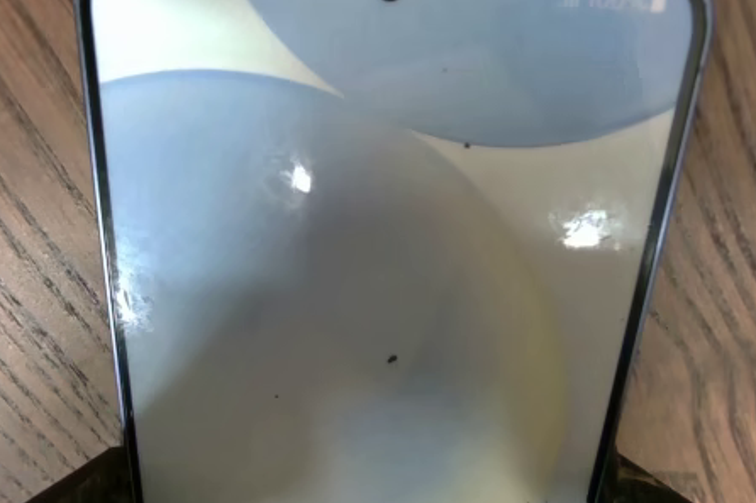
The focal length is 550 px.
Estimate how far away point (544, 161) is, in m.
0.073
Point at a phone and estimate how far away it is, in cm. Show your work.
Pixel: (389, 146)
Edges: (107, 284), (650, 284)
Apparent size = 650 - 107 = 543 px
True size ≈ 7.9 cm
Depth = focal length × true size / apparent size = 550 × 7.9 / 543 = 8.0 cm
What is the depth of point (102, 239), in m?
0.085
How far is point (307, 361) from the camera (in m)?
0.083
